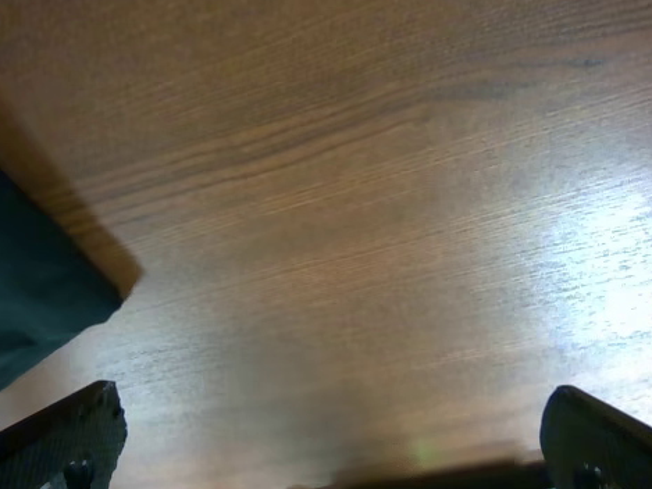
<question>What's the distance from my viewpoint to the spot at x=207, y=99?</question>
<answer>27 cm</answer>
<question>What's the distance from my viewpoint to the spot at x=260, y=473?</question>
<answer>42 cm</answer>
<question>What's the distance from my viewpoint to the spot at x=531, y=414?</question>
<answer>36 cm</answer>
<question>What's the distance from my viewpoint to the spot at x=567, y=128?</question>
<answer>26 cm</answer>
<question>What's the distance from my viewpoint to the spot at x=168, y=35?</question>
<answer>26 cm</answer>
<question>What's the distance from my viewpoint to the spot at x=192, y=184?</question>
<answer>30 cm</answer>
